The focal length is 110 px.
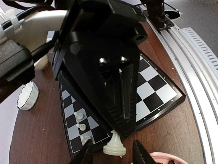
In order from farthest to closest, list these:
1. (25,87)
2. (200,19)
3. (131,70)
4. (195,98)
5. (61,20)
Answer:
(25,87) → (200,19) → (195,98) → (131,70) → (61,20)

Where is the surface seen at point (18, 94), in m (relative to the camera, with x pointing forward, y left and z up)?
(0.502, 0.537, -0.054)

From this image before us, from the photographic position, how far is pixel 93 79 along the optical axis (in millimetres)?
74

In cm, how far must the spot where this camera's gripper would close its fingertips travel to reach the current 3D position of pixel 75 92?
5.7

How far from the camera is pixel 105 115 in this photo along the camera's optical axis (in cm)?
8.4

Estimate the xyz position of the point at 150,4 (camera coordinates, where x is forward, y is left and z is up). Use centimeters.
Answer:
(32.7, -13.8, 28.9)

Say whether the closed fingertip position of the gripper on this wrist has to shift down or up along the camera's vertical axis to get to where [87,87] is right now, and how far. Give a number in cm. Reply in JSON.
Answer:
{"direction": "up", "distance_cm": 5.1}

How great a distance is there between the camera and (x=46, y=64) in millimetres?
517

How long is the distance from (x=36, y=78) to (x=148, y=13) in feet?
2.039

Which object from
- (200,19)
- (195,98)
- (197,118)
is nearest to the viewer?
(197,118)

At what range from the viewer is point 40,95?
0.423m

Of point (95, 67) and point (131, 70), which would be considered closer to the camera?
point (95, 67)

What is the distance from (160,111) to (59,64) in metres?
0.185

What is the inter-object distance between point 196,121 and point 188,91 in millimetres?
66

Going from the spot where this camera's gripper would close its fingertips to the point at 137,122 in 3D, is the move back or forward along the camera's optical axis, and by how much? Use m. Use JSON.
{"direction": "forward", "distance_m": 0.112}

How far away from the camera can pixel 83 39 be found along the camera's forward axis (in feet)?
0.227

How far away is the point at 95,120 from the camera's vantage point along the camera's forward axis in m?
0.101

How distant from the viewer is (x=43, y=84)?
1.500 ft

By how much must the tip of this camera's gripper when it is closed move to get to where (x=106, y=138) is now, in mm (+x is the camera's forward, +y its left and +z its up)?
(116, 11, -51)

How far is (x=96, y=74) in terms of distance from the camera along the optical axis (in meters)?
0.074

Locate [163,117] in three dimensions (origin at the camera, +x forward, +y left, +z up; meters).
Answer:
(0.203, -0.099, -0.064)

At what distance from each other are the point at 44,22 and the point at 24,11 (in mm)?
19

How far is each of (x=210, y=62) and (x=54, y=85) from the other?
51.2cm

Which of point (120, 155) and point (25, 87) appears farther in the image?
point (25, 87)

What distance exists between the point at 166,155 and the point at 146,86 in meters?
0.144

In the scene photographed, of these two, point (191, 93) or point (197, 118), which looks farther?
point (191, 93)

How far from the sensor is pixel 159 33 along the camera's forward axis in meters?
0.332
